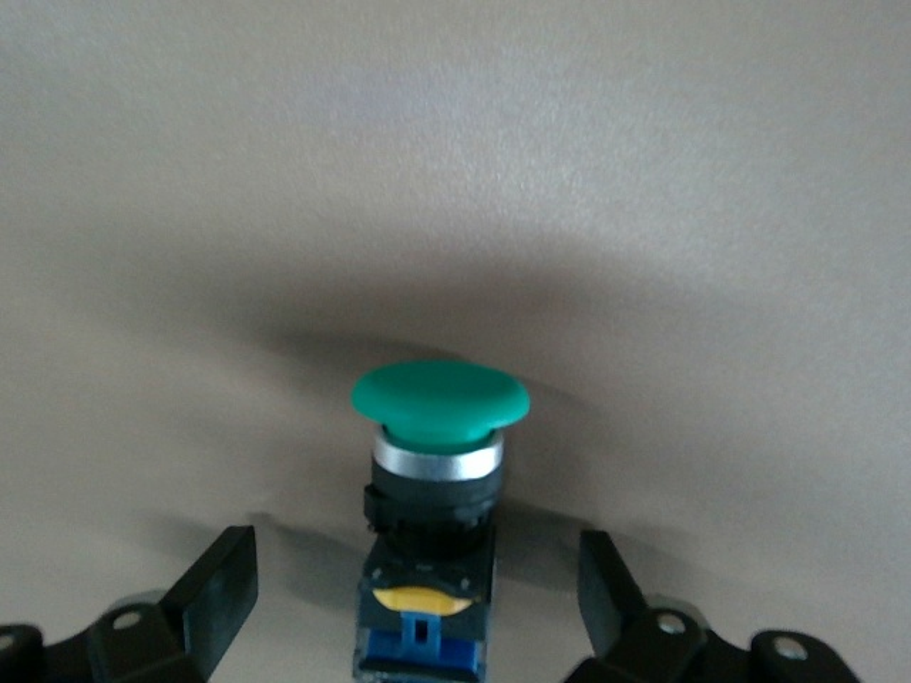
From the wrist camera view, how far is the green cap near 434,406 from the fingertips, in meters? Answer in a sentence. Right now, the green cap near 434,406 is 0.069 meters from the gripper tips.
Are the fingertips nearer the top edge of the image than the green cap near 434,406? No.
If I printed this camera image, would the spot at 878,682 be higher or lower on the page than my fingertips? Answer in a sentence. In the camera image, the spot at 878,682 appears lower than the fingertips.
